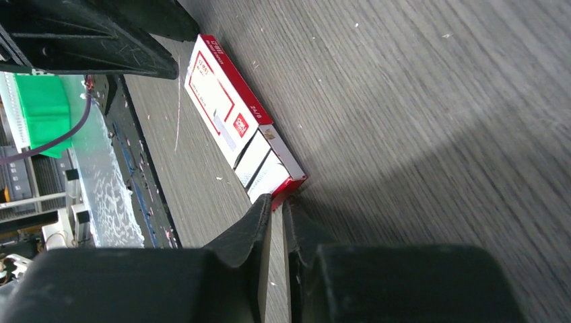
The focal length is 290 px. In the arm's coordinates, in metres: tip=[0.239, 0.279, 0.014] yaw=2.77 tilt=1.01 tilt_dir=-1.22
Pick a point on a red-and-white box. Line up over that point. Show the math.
Red-and-white box: pixel (238, 121)
Where the gripper would land: (284, 197)
Offset right in the image ≈ -0.021 m
Offset up in the image ≈ 0.039 m
Image right, in the arm's axes = (cos(yaw), sin(yaw)) = (cos(2.77), sin(2.77)) = (-0.932, 0.363)
Image up, in the arm's axes = (-sin(yaw), cos(yaw)) = (-0.363, -0.932)
Move = offset right · image right + offset up · image up = -0.021 · (-0.932, 0.363) + 0.039 · (-0.363, -0.932) = (0.005, -0.044) m
Goal = tip + move = (0.239, 0.279) + (0.005, -0.044) = (0.244, 0.235) m
Length of the move = √(0.005² + (-0.044)²) = 0.044 m
Lined up before moving (within 0.02 m)? 0.044 ≥ 0.02, so no
